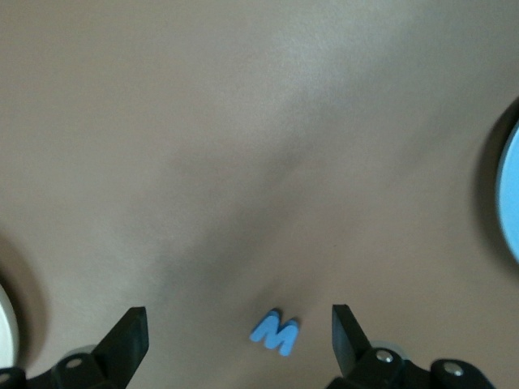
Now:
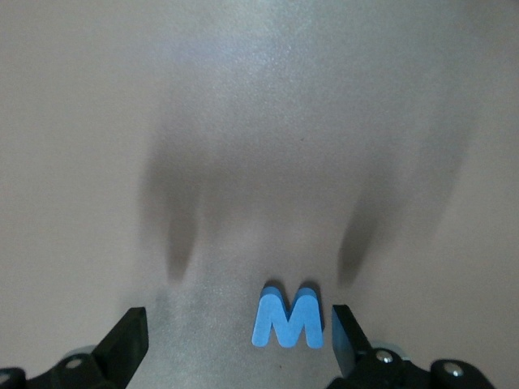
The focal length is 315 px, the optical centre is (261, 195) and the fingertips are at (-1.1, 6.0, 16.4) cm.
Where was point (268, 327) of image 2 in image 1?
[263, 332]
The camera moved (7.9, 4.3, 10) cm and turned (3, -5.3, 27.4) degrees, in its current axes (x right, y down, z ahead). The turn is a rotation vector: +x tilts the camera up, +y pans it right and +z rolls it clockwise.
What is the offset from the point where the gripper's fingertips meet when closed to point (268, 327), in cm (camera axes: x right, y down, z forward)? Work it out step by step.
In image 1: (263, 332)
Lens distortion: small
With the camera's turn undone = (263, 332) rotated by (-3, 5.3, -27.4) degrees = (361, 330)
Disparity in x = 361 - 268 = 93 px
Pixels from centre = 361 - 261 = 100 px
Depth = (focal length * move right - pixels from centre * move ahead) / disparity = (315 * 7.9 - 100 * 10) / 93 = (2488.5 - 1000) / 93 = 1488.5 / 93 = 16.0 cm
Right of the camera = (x - centre x) * depth / focal length = (268 - 261) * 16.0 / 315 = 0.4 cm
Down from the camera = (y - centre y) * depth / focal length = (327 - 195) * 16.0 / 315 = 6.7 cm
From the fingertips = (right, down, depth) - fingertips = (0.4, 6.7, 16.0) - (-1.1, 6.0, 16.4) = (1.5, 0.7, -0.4) cm
Between the fingers? yes
